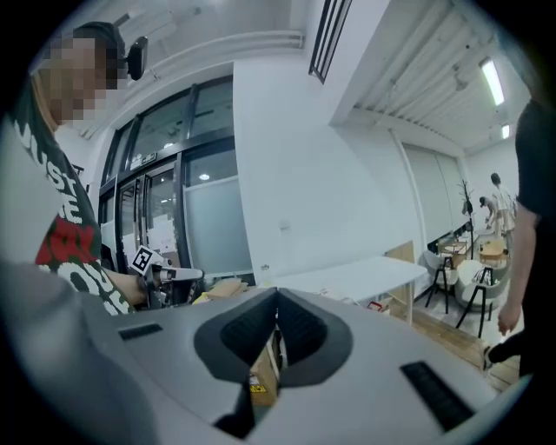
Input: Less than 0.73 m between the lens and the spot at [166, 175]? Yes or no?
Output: no
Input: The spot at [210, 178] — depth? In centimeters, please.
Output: 171.2 cm
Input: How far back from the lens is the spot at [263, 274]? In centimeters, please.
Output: 107.2 cm
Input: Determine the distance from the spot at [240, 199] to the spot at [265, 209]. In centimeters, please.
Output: 54.3 cm
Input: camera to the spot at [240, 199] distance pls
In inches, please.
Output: 65.1 in
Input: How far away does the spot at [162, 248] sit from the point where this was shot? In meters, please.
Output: 1.530 m
